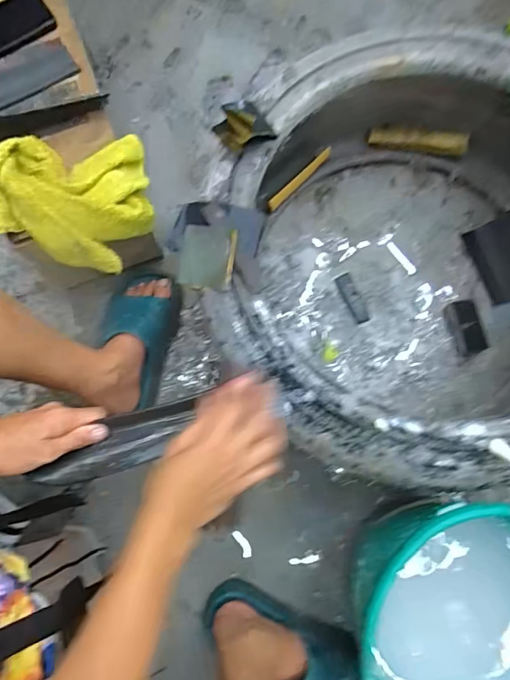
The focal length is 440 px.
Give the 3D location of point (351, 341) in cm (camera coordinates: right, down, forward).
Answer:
(15.8, 0.3, 72.1)

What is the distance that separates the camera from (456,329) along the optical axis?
705 millimetres

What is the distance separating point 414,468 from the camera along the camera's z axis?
0.47 metres

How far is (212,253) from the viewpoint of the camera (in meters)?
0.52

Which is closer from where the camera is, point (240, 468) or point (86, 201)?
point (240, 468)

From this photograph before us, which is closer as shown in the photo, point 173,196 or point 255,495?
point 255,495

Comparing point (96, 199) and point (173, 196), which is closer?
point (96, 199)

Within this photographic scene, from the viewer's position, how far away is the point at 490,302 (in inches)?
28.64

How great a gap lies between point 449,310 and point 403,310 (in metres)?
0.07

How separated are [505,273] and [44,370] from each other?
69.8 cm

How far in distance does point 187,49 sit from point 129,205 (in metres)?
0.47

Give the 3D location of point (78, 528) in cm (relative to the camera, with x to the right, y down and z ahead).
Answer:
(-27.0, 28.8, 67.7)

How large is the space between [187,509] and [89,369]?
0.27 meters

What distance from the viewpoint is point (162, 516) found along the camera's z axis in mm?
382

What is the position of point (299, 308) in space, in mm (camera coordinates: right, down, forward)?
(74, -52, 741)

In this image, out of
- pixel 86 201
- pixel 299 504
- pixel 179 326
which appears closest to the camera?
pixel 86 201

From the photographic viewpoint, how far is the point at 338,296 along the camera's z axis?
2.411 ft

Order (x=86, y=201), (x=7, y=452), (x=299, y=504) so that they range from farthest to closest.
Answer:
(x=299, y=504) > (x=86, y=201) > (x=7, y=452)

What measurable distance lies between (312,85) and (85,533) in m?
0.72

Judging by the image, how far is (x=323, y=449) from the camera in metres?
0.50

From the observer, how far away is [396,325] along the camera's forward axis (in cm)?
72.3

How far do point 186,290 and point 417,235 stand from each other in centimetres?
40.4

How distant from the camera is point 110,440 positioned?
1.477ft
